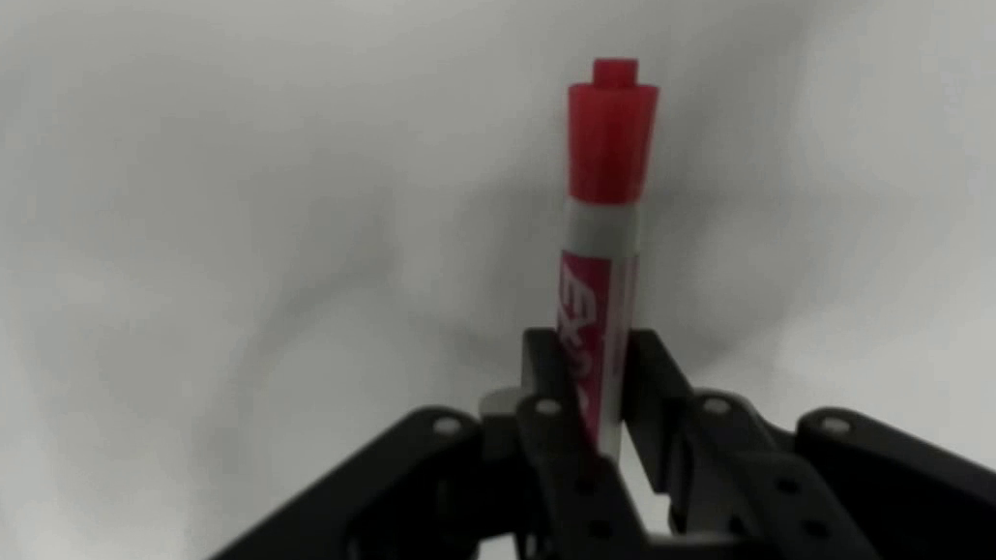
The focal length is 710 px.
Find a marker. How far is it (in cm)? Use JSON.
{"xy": [611, 103], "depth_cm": 13.6}
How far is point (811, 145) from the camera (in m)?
0.19
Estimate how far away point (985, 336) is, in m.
0.21
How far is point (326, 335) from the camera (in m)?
0.20
